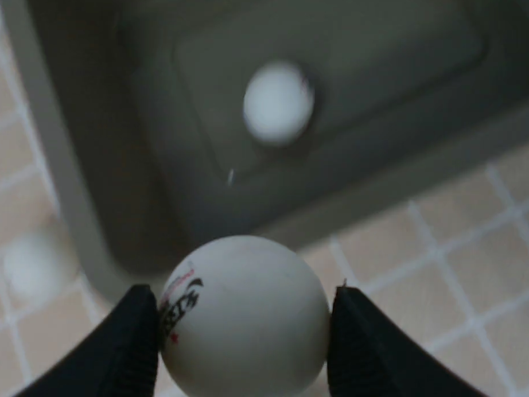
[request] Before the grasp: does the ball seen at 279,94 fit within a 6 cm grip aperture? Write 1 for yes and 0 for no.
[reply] 1
